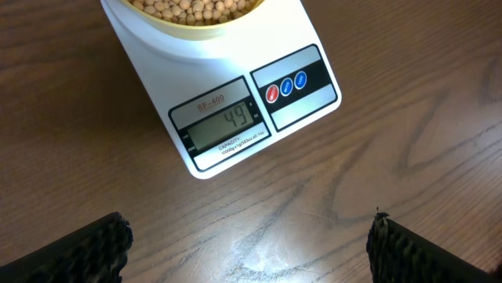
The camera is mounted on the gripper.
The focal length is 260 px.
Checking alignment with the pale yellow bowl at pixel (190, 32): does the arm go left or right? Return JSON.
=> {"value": "left"}
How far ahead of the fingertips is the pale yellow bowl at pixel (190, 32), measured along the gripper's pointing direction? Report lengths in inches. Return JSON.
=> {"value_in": 4.3}
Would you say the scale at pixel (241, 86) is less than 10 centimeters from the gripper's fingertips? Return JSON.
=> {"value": false}
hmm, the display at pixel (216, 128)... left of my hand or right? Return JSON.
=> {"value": "left"}
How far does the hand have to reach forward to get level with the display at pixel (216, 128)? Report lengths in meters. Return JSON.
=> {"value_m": 0.117}
